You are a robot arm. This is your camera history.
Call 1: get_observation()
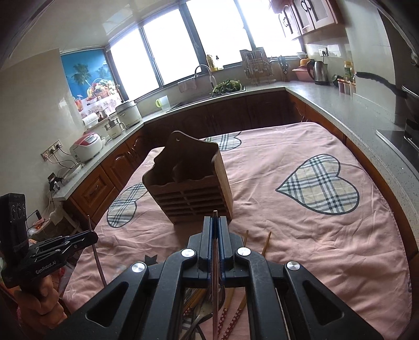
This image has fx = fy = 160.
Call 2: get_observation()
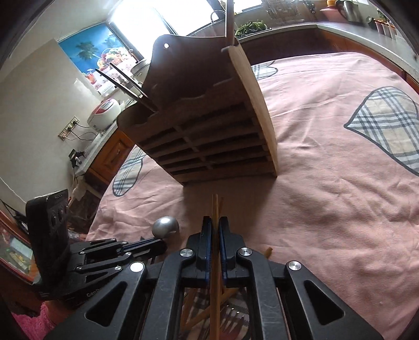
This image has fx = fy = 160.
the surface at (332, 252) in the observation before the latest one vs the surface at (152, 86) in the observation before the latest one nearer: surface at (332, 252) in the observation before the latest one
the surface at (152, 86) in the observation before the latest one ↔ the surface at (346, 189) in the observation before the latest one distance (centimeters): 248.9
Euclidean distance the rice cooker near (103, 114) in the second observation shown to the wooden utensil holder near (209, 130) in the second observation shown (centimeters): 129.7
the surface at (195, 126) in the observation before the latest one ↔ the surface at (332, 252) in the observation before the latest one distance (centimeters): 148.3
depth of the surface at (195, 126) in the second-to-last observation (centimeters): 148.7
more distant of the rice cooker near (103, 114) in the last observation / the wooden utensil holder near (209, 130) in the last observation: rice cooker
